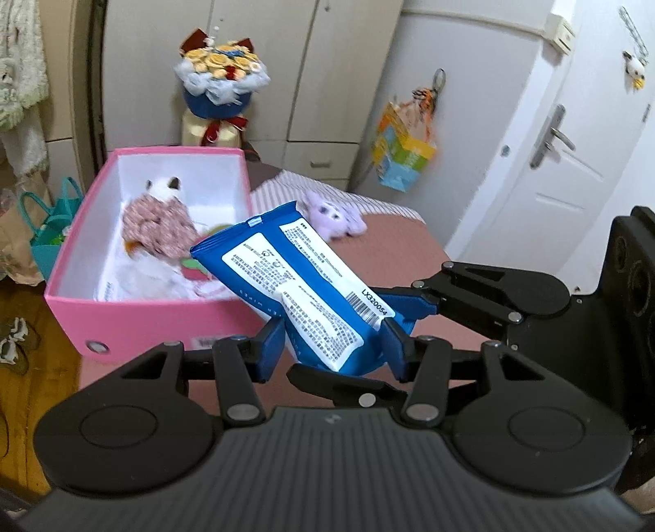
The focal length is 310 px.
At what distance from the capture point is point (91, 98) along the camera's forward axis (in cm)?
53.5

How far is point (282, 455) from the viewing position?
0.045 metres

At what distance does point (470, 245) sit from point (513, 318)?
872 millimetres

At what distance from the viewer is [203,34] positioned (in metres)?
0.631

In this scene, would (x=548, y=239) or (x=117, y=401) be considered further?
(x=548, y=239)

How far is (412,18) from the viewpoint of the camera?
915 mm

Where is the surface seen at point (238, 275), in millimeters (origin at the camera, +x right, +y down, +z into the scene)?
(-51, 13, 162)

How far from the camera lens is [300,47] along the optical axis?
89.3 centimetres

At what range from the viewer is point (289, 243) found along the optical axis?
0.612 feet

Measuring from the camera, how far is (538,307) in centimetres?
13.8

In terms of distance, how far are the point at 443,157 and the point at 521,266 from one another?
2.116 feet

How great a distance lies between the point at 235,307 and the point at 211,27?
944 millimetres

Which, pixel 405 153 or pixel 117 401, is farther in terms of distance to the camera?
pixel 405 153

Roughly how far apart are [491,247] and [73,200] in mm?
1495

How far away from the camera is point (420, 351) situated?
4.11 inches

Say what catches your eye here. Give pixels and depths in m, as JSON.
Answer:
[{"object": "blue pack", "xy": [285, 283], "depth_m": 0.165}, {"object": "pink box", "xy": [150, 322], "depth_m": 0.218}]

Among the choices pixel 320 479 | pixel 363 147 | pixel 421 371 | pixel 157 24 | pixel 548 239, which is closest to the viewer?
pixel 320 479

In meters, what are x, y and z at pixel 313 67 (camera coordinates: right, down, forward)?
(-0.062, -0.673, 0.968)
